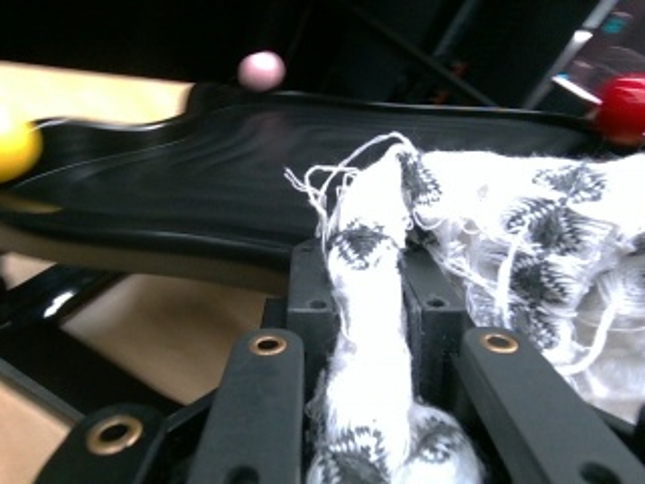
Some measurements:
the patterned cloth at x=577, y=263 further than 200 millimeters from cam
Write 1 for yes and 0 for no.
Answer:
0
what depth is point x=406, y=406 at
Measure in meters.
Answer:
It's about 0.070 meters away.
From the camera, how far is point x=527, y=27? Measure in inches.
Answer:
That's 63.5 inches.
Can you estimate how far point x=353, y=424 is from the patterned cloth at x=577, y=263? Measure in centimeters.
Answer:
Estimated: 5.9 centimeters.
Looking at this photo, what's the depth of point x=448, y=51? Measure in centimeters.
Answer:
I'd say 190.7 centimeters.
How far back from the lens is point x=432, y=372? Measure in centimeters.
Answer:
Roughly 8.1 centimeters from the viewpoint.
